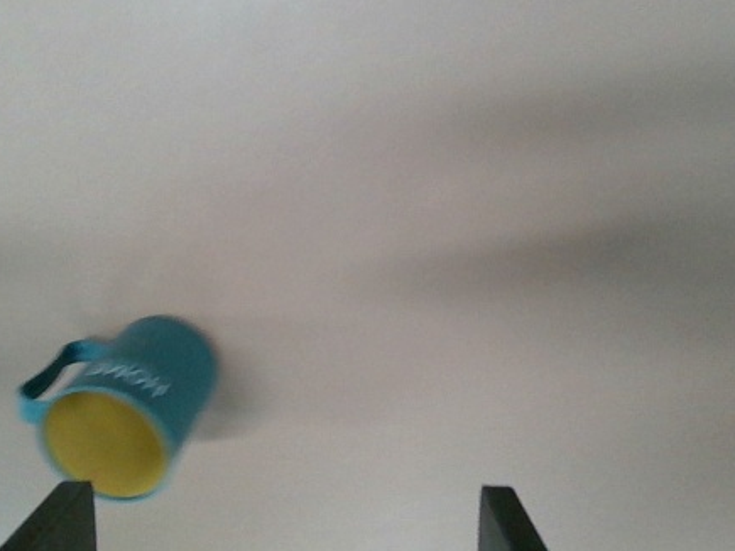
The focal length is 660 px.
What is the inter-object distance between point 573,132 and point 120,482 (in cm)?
32.3

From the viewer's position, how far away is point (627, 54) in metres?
0.35

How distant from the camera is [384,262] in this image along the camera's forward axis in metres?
0.41

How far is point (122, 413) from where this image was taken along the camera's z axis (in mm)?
371

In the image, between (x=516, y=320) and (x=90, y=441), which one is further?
(x=516, y=320)

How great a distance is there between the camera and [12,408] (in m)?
0.49

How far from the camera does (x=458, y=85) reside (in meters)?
0.37

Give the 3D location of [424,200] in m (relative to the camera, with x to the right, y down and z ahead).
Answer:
(0.034, -0.045, 0.395)

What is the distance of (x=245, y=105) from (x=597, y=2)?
0.20 meters

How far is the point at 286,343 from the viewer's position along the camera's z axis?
44.6cm

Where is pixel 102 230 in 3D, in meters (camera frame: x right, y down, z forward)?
(-0.176, -0.030, 0.426)

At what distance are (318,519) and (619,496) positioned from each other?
0.724ft

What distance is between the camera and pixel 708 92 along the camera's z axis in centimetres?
35.4

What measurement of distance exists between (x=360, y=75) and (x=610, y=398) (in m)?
0.26

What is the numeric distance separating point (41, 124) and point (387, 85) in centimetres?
21.9

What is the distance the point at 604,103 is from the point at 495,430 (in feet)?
0.74

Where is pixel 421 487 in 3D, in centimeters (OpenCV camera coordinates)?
(3.9, 15.5, 48.5)

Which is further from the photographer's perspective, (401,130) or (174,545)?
(174,545)

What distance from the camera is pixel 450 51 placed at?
0.36 m

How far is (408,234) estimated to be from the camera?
1.330 ft

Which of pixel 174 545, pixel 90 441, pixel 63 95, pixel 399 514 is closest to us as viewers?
pixel 90 441

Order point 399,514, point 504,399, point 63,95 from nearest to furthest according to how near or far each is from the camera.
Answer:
point 63,95, point 504,399, point 399,514

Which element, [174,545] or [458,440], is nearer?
[458,440]
